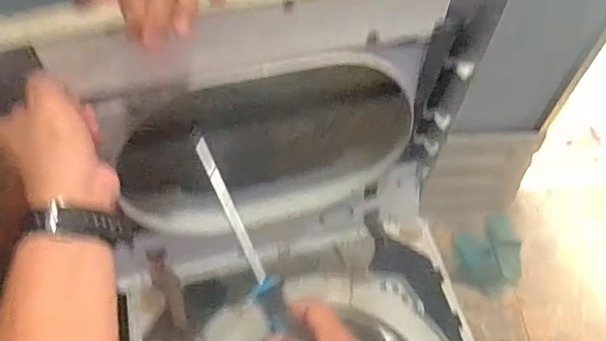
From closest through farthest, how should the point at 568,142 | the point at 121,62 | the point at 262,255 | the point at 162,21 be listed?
the point at 162,21 < the point at 121,62 < the point at 262,255 < the point at 568,142

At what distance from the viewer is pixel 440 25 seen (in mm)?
506

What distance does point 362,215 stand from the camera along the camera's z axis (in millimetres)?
830

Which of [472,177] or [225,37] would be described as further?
[472,177]

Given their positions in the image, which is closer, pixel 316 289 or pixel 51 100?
pixel 51 100

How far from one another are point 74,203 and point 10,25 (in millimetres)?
148

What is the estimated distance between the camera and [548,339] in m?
1.57

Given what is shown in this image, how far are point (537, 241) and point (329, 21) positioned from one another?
1535 mm

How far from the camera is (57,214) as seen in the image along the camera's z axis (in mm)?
362

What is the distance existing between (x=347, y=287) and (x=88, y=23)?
0.60 metres

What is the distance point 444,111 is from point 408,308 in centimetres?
35.4

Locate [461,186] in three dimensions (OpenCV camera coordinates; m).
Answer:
(0.510, 0.050, 1.574)

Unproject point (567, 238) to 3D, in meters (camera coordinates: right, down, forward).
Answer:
(0.908, 0.230, 1.660)

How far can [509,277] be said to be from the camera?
1581mm

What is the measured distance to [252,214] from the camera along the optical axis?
2.583ft

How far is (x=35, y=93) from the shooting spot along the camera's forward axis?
403mm

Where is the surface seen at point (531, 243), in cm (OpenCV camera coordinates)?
(81.2, 25.6, 172.8)

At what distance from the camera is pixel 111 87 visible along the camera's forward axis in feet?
1.49

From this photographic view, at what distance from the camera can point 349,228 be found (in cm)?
84.9

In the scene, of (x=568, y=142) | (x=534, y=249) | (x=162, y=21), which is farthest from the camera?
(x=568, y=142)

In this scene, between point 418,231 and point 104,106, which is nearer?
point 104,106

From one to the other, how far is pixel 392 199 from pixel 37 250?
0.58 metres

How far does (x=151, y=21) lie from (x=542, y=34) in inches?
38.56
